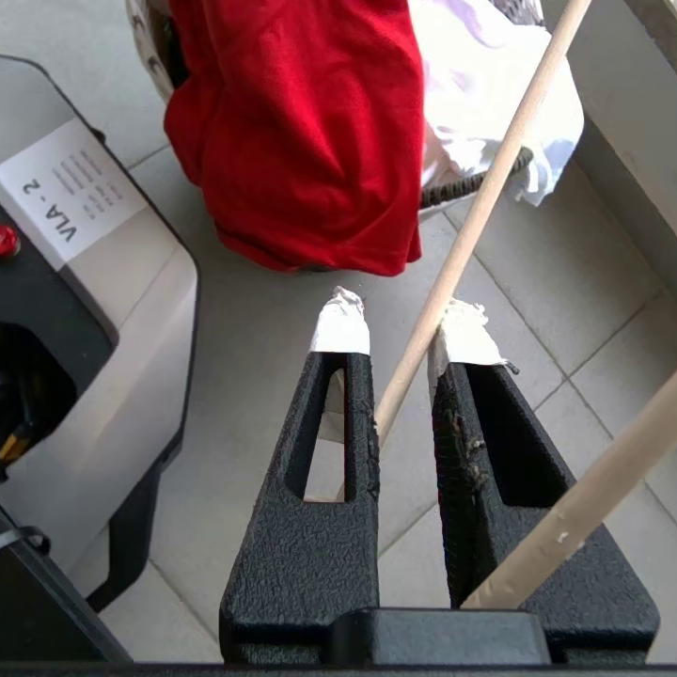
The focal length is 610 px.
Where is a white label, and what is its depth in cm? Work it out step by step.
Position in the image: (70, 191)
Edge pixels: (30, 145), (99, 238)
Size in pixels = √((99 − 30)² + (238 − 145)²) = 116 px
Physical size ≈ 9.9 cm
Distance = focal length × physical size / size in pixels = 610 × 9.9 / 116 = 52.1 cm
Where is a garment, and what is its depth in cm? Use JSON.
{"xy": [295, 106], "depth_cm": 43.3}
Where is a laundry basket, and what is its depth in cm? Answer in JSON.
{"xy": [158, 45], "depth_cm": 49.3}
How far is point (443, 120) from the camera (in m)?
0.49
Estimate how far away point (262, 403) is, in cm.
77.4
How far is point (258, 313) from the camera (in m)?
0.79
